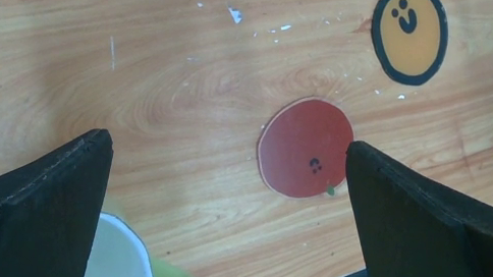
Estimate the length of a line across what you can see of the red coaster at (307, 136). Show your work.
True size ≈ 8.1 cm
Edge pixels: (293, 197), (315, 97)
Size in pixels = sqrt((315 - 293)^2 + (197 - 97)^2) = 102 px
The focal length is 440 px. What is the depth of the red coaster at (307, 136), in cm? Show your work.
Distance = focal length * true size / size in pixels = 440 * 8.1 / 102 = 34.9 cm
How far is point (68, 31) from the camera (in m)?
0.288
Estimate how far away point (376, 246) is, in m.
0.117
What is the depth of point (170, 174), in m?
0.313
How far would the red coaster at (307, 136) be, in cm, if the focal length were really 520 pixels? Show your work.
Distance = focal length * true size / size in pixels = 520 * 8.1 / 102 = 41.3 cm
